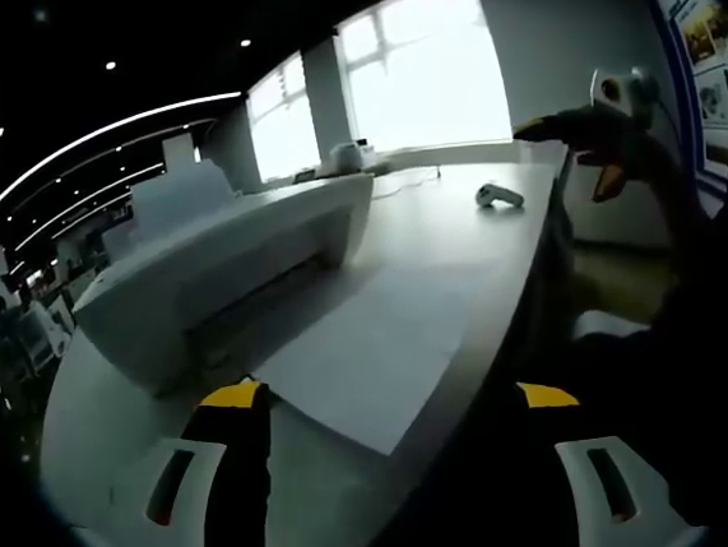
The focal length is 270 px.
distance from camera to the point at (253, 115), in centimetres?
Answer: 397.4 cm.
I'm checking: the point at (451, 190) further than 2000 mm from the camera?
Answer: Nope.
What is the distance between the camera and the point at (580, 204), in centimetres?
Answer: 157.3 cm.
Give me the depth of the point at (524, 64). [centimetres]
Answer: 134.4 cm.
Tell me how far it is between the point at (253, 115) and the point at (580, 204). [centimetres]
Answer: 500.8 cm.
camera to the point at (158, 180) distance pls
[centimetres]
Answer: 43.0 cm.
